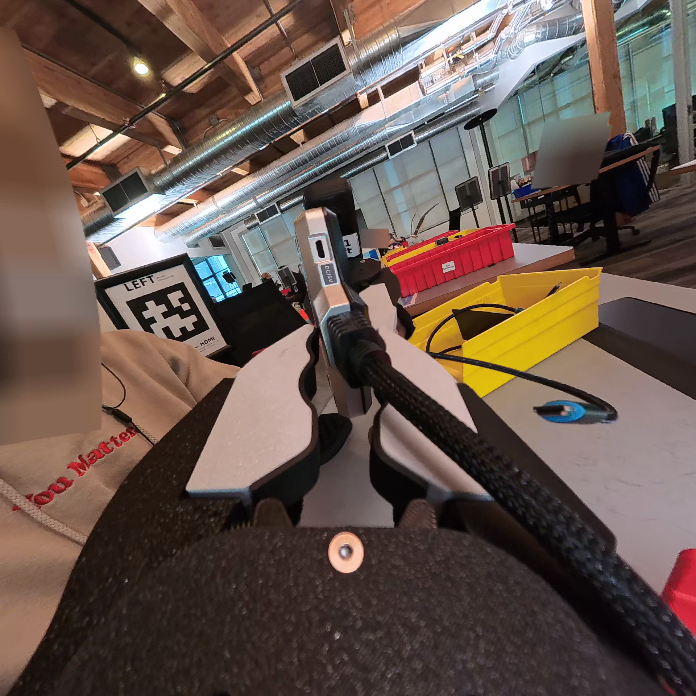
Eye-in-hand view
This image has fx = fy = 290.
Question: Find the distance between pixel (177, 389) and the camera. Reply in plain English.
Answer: Depth: 0.43 m.

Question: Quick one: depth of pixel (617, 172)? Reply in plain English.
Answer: About 2.70 m.

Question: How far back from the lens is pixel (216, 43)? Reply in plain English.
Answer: 2.73 m, roughly.

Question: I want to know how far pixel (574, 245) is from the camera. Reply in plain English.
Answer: I'd say 3.35 m.

